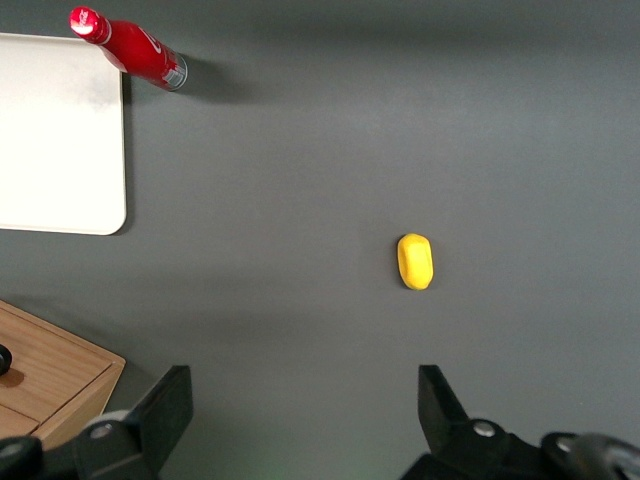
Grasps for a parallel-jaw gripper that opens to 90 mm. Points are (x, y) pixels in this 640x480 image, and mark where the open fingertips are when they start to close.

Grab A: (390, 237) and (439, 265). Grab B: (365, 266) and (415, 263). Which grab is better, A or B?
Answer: A

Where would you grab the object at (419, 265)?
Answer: [[391, 261], [435, 258]]

